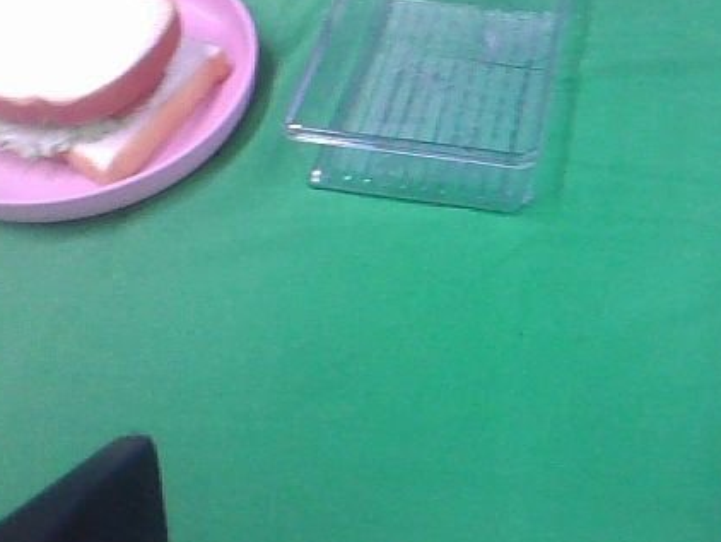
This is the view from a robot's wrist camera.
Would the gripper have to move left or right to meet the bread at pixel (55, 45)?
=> left
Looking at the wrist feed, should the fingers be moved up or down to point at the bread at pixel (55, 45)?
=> up
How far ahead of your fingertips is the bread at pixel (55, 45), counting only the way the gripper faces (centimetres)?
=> 37.4 cm
